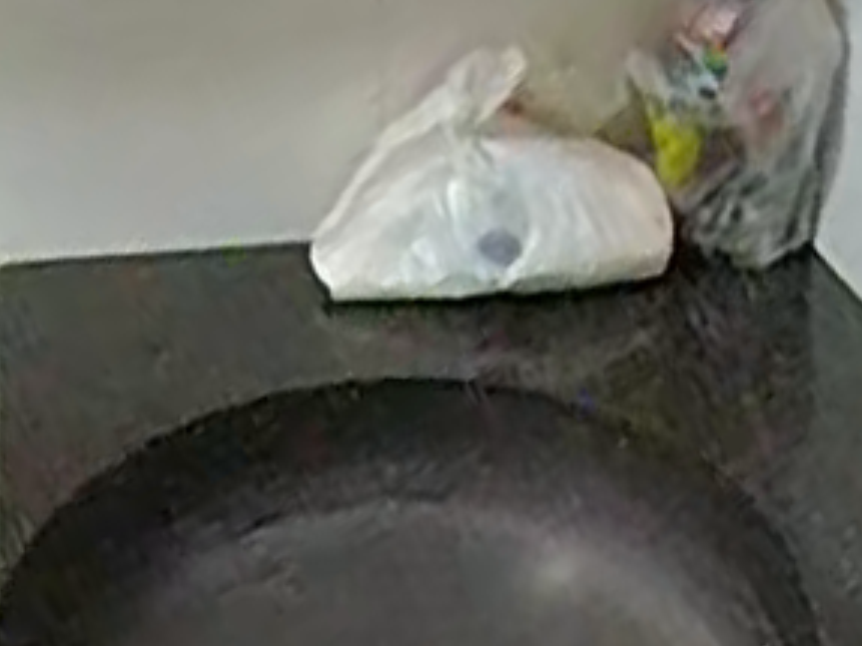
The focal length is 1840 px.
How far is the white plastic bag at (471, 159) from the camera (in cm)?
115.5
